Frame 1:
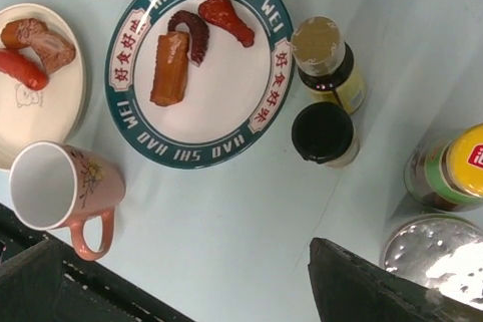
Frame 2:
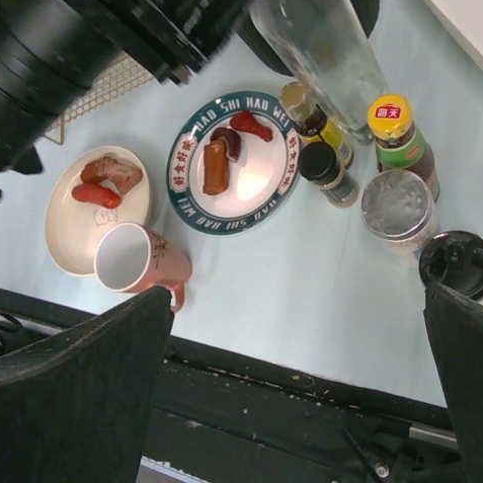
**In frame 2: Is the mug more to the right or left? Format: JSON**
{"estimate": "left"}

